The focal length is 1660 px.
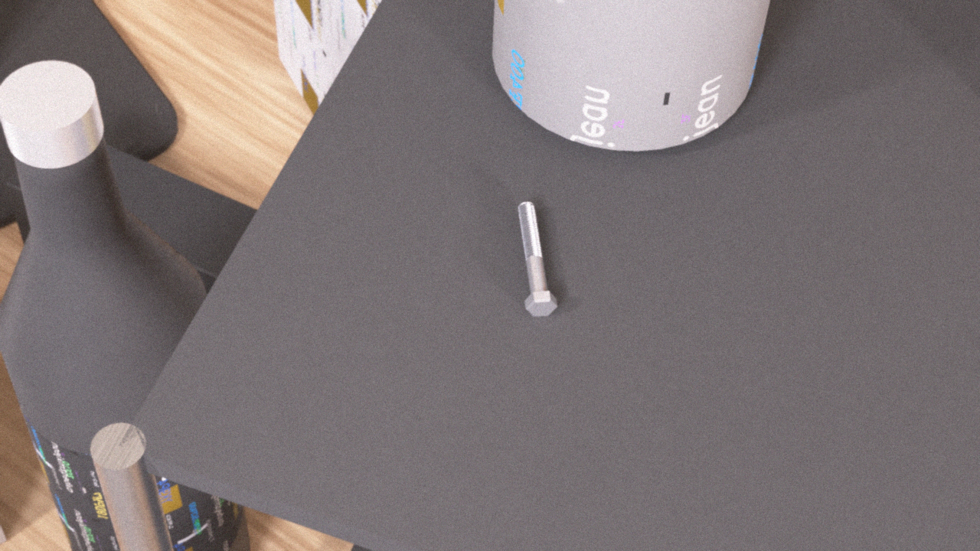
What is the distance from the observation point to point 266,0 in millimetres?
972

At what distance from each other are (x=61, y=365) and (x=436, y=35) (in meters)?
0.174

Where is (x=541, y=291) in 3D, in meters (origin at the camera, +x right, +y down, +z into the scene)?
(0.014, 0.005, 0.465)

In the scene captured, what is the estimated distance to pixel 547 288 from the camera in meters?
0.470

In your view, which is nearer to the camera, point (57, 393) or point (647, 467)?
point (647, 467)

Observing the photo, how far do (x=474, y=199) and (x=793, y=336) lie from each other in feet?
0.336

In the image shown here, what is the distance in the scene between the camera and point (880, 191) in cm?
50.2

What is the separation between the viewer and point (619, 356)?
46.2 cm

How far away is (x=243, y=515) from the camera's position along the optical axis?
0.723 m

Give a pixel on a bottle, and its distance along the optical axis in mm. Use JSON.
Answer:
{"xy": [92, 311], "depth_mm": 563}

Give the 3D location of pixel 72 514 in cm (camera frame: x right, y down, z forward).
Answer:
(-16.6, 9.5, 65.8)

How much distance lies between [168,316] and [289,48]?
36.0cm

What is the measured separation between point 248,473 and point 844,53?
0.240 m

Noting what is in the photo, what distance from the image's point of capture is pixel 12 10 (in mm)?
947

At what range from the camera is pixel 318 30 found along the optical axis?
2.763 feet

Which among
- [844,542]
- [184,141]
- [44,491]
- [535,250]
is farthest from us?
[184,141]

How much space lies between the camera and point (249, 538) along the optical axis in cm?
75.8

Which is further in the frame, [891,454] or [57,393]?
[57,393]
